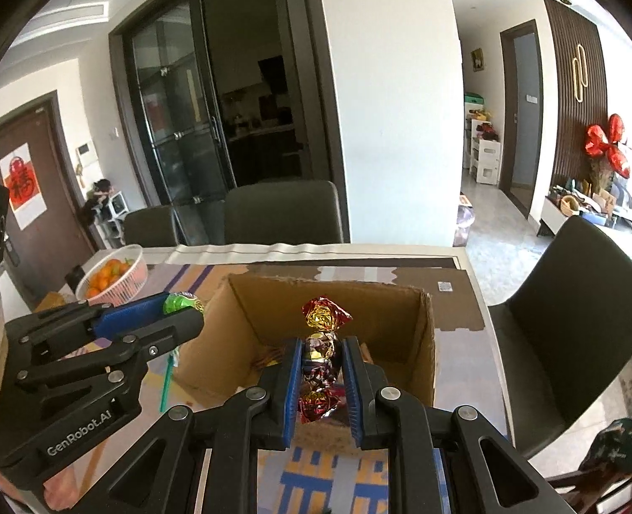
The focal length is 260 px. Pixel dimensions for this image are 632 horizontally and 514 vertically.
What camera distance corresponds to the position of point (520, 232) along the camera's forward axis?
1.826m

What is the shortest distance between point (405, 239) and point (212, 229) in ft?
4.634

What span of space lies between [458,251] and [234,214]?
640mm

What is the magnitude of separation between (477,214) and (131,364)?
106.32 inches

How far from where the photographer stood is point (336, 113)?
42.87 inches

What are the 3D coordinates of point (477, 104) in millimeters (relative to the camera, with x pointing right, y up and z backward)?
(2247, 2213, -2674)

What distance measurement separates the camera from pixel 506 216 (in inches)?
81.87

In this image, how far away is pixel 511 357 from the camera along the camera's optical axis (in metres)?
0.495

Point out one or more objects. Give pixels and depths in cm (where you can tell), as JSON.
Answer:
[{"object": "box", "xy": [339, 296]}, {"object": "lollipop", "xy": [178, 302], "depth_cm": 14.0}, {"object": "red-and-gold foil candy", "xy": [322, 354], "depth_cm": 10.8}]

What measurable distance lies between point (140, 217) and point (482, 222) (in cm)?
251.9

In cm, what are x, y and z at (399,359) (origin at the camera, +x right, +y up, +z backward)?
(11.2, -13.6, -31.3)

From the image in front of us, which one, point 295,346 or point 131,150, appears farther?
point 131,150

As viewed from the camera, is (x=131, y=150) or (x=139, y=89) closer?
(x=139, y=89)

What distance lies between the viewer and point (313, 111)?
4.114 ft

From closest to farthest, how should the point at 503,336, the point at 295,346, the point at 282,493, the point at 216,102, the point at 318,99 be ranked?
the point at 295,346 → the point at 282,493 → the point at 503,336 → the point at 318,99 → the point at 216,102

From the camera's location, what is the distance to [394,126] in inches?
41.92

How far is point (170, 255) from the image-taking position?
0.709 metres

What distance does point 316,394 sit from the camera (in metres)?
0.103
